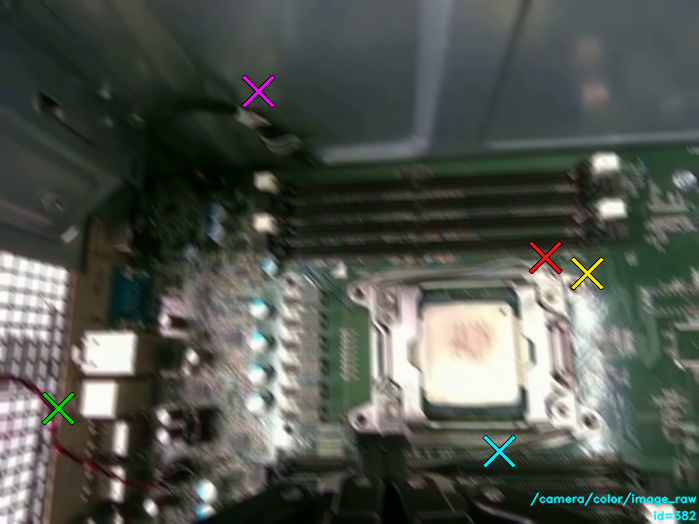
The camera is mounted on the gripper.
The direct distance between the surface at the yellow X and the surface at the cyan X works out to 0.085 meters.
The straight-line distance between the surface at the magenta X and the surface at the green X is 0.145 meters.
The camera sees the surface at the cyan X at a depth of 0.177 meters.
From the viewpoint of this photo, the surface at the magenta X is 0.161 meters away.
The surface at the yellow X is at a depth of 0.188 meters.
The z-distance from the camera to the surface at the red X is 0.191 meters.
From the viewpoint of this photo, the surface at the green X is 0.168 meters away.
